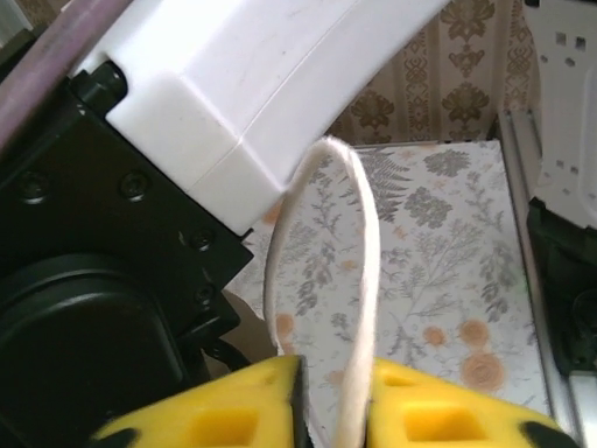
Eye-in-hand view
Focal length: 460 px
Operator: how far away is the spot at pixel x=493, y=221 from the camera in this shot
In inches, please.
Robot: 21.0 inches
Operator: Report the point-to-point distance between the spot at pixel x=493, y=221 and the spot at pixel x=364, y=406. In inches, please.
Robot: 20.3 inches
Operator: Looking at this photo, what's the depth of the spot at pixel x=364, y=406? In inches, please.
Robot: 2.8 inches
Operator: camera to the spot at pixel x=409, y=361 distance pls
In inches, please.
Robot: 17.4 inches
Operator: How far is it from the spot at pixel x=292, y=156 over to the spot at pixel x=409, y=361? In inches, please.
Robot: 14.7 inches
